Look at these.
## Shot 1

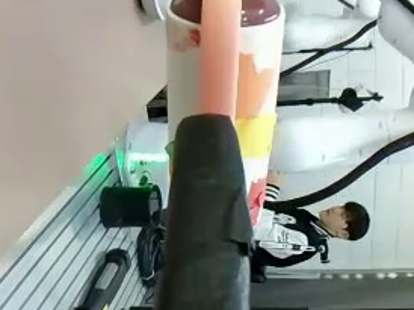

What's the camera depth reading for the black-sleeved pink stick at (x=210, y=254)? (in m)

0.109

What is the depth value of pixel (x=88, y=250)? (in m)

0.925

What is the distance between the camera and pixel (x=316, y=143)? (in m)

1.026

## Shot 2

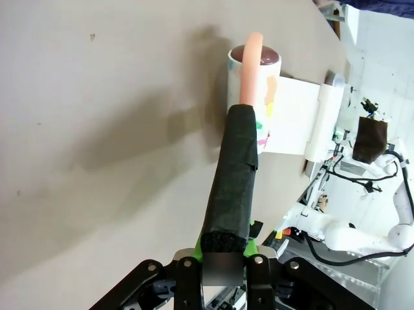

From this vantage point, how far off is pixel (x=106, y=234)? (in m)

0.167

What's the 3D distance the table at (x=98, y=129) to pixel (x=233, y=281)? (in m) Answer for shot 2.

0.116

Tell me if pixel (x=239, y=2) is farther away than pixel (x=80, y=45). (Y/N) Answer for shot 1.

N

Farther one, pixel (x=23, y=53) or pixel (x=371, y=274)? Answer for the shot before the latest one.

pixel (x=371, y=274)

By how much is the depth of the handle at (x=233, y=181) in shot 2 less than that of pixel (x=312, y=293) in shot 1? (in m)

4.177

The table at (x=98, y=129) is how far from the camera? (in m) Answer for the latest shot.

0.134

